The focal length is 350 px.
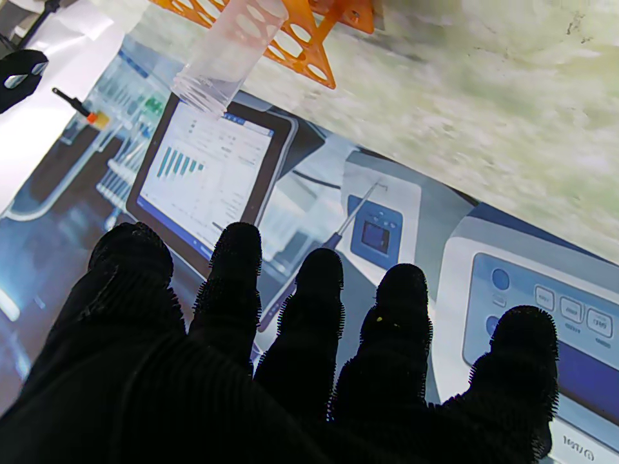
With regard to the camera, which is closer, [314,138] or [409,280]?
[409,280]

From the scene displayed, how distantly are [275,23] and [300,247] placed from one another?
19.57 inches

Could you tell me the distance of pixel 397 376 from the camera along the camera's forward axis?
0.103 m

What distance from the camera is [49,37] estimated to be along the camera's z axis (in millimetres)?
1118

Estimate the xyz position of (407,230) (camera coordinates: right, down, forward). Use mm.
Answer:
(165, -3, 612)

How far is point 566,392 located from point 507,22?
0.493m

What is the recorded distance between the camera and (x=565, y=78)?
7.53 inches

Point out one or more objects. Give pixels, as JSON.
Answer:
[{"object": "uncapped clear tube", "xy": [228, 52]}]

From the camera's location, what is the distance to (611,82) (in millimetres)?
176

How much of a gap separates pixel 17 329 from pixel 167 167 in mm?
549

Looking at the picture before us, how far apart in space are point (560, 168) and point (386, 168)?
0.397 metres

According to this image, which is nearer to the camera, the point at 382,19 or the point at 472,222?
the point at 382,19

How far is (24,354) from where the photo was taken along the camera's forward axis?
78.3cm

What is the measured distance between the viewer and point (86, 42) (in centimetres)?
116.5

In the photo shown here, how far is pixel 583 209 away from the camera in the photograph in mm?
309

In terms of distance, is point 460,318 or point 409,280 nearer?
point 409,280

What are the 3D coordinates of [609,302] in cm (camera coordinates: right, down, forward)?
(40.2, 9.5, 50.1)

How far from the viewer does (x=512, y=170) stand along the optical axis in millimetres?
322
